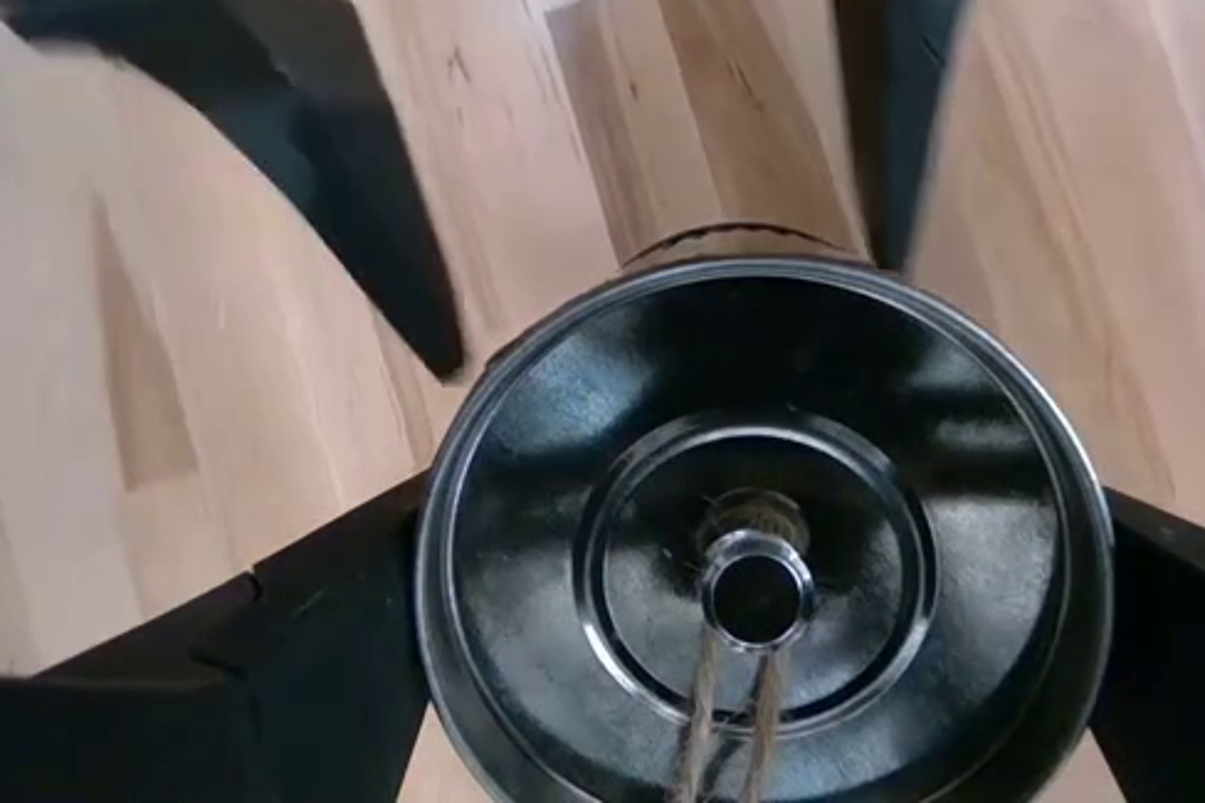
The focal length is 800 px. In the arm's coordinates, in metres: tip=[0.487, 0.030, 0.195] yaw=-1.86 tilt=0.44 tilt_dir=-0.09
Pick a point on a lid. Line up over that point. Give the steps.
Lid: pixel (769, 381)
Going straight down, the gripper lands at: (752, 496)
Gap right in the picture ~ 0.002 m
Gap up in the picture ~ 0.014 m
Picture right, in the arm's axes = (cos(yaw), sin(yaw)) = (cos(-1.86), sin(-1.86)) = (-0.285, -0.958)
Picture up, in the arm's axes = (-sin(yaw), cos(yaw)) = (0.958, -0.285)
Move = gap right * picture right + gap up * picture up = 0.002 * (-0.285, -0.958) + 0.014 * (0.958, -0.285) = (0.013, -0.006) m
New position = tip + move = (0.487, 0.030) + (0.013, -0.006) = (0.500, 0.024) m
Distance to move = sqrt(0.013**2 + (-0.006)**2) = 0.014 m
Lined up already (within 0.02 m)? 0.014 < 0.02, so yes
